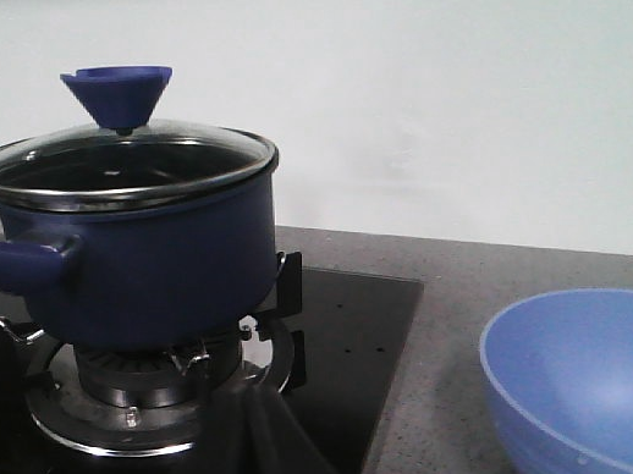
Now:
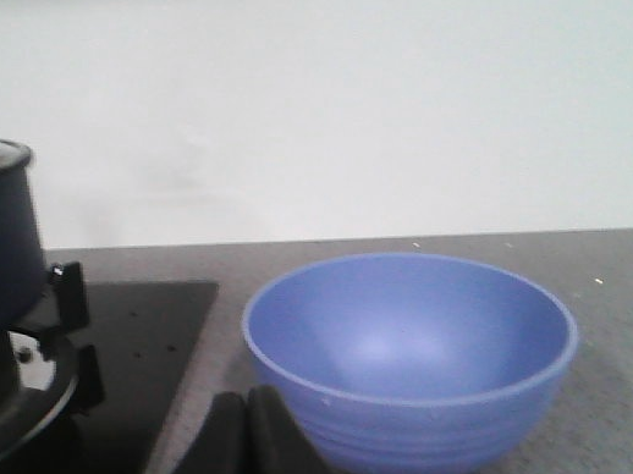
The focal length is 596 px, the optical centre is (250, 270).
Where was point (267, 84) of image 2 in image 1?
[503, 78]
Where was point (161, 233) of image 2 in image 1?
[364, 221]
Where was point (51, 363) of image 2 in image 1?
[269, 344]
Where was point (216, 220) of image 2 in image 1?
[423, 214]
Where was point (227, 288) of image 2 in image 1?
[433, 290]
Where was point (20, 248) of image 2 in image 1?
[265, 245]
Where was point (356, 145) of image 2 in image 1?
[597, 151]
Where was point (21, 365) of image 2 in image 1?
[242, 342]
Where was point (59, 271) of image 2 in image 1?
[283, 260]
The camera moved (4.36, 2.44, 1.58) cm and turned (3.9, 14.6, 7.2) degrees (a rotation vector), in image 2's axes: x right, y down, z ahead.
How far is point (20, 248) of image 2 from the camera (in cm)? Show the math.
In image 1: (265, 245)
Lens distortion: small
Without the rotation = (265, 245) rotated by (-3.9, -14.6, -7.2) degrees = (110, 294)
Parallax in x = 110 − 20 = 90 px
Pixels from centre = 110 − 250 = -140 px
Depth = (focal length × move right − pixels from centre × move ahead) ÷ parallax = (596 × 4.36 − (-140) × 1.58) ÷ 90 = (2598.56 − (-221.2)) ÷ 90 = 2819.76 ÷ 90 = 31.3 cm
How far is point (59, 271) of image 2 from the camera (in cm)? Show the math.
In image 1: (283, 260)
Lens distortion: small
Without the rotation = (283, 260) rotated by (-3.9, -14.6, -7.2) degrees = (131, 306)
Parallax in x = 131 − 59 = 72 px
Pixels from centre = 131 − 250 = -119 px
Depth = (focal length × move right − pixels from centre × move ahead) ÷ parallax = (596 × 4.36 − (-119) × 1.58) ÷ 72 = (2598.56 − (-188.02)) ÷ 72 = 2786.58 ÷ 72 = 38.7 cm
